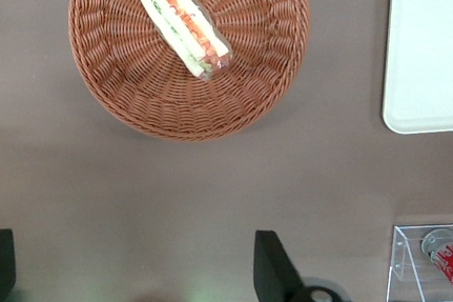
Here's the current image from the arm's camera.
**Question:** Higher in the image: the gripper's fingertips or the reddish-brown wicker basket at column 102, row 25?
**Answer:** In the image, the reddish-brown wicker basket at column 102, row 25 appears higher than the gripper's fingertips.

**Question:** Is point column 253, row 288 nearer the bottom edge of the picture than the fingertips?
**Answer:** Yes.

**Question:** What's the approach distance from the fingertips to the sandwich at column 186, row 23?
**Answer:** The sandwich at column 186, row 23 is 31.7 centimeters ahead.

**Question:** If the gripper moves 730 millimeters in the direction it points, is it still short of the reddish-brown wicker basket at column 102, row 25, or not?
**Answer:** No

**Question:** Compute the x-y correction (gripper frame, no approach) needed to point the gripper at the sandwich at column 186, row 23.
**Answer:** It's 3.5 centimeters right and 9.3 centimeters up.

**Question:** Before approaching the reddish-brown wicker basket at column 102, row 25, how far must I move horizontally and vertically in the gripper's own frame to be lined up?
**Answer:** It's 7.4 centimeters left and 9.4 centimeters up.

